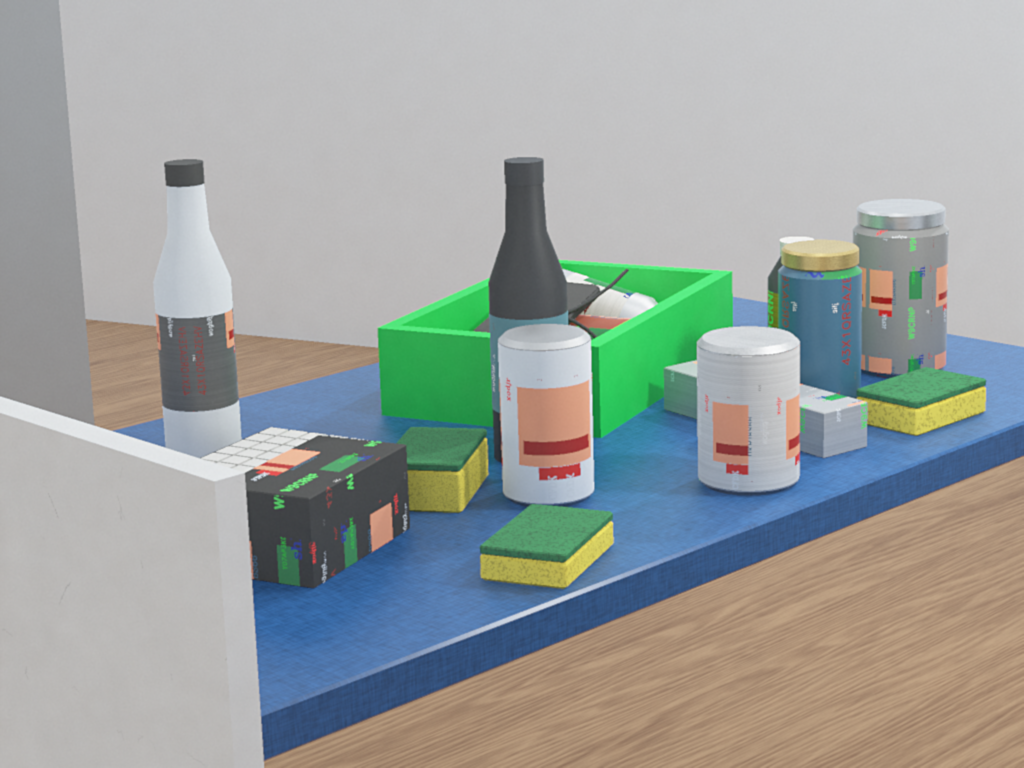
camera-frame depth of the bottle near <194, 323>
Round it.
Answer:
Maybe 1.7 m.
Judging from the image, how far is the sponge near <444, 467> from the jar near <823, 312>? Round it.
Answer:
That's roughly 0.4 m.
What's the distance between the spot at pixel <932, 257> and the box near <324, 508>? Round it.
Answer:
That's roughly 0.7 m.
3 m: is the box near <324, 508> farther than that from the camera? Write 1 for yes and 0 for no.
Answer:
0
